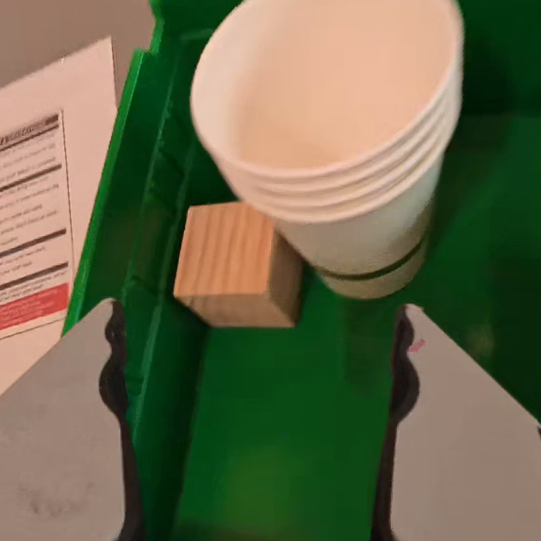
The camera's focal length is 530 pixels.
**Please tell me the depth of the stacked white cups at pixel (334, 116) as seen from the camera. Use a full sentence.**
The camera is separated from the stacked white cups at pixel (334, 116) by 19.5 centimeters.

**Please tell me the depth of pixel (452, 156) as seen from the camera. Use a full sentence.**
The camera is separated from pixel (452, 156) by 31.1 centimeters.

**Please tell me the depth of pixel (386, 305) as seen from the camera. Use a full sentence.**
The camera is separated from pixel (386, 305) by 28.5 centimeters.

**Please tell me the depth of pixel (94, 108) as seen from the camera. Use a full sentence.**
The camera is separated from pixel (94, 108) by 42.5 centimeters.

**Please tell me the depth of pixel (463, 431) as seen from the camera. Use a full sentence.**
The camera is separated from pixel (463, 431) by 8.7 centimeters.

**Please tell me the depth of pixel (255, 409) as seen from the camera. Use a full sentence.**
The camera is separated from pixel (255, 409) by 28.3 centimeters.

